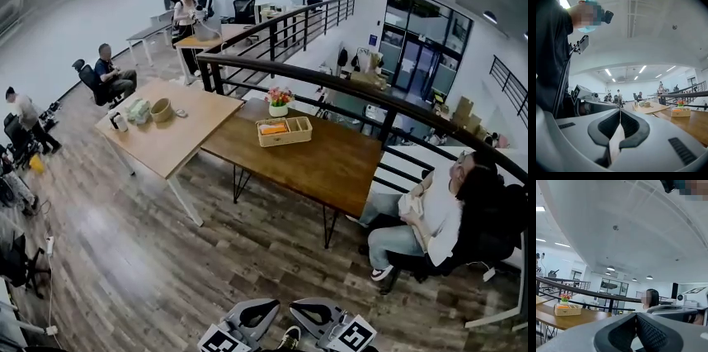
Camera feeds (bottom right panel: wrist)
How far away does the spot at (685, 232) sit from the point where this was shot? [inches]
84.5 in
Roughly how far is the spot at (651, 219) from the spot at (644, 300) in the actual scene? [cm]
268.9 cm
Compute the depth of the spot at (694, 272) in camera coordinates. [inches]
134.9 in
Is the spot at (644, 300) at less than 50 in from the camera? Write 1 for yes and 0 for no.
1
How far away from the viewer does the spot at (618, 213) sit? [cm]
247.6 cm
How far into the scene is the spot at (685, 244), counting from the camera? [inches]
104.2 in
